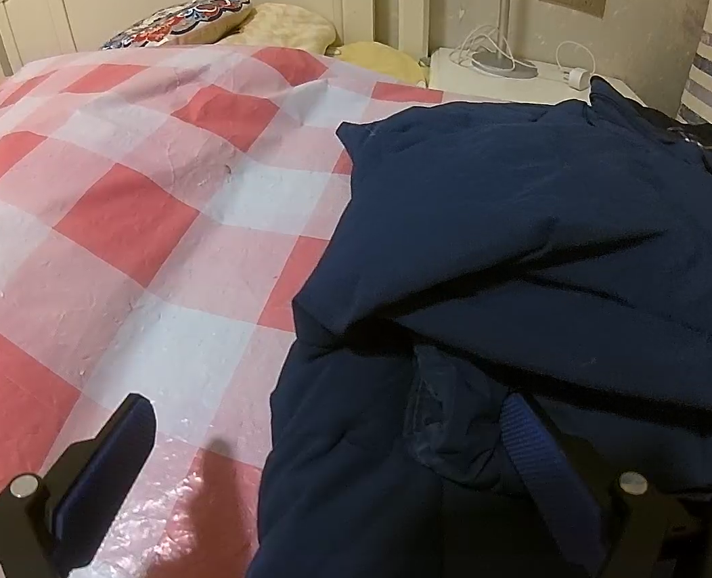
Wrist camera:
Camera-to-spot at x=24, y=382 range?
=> 122 mm.
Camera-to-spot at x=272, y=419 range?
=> 129 mm.
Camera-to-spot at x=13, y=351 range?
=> 124 mm.
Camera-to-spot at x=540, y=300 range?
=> 110 mm.
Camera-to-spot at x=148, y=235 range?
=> 184 mm.
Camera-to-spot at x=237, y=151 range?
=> 240 mm.
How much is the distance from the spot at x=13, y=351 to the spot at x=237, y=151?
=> 172 mm.
